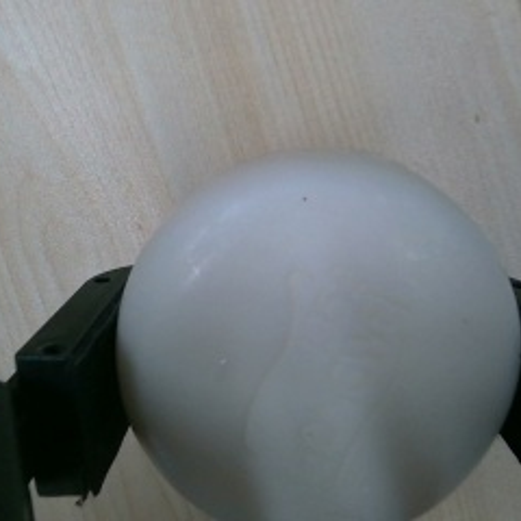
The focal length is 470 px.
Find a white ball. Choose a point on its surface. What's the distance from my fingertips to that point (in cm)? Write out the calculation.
Where the fingertips would meet: at (292, 287), depth: about 11.2 cm
White ball: at (322, 337), depth: about 6.5 cm
Ahead = object depth - fingertip depth = 6.5 - 11.2 = -4.7 cm
Right of the fingertips: about 0.0 cm
Down from the fingertips: about 0.4 cm
Distance = sqrt(ahead^2 + right^2 + down^2) = sqrt((-4.7)^2 + 0.0^2 + 0.4^2) = 4.7 cm
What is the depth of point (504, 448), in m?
0.137
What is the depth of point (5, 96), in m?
0.127
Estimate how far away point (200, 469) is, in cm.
7.2
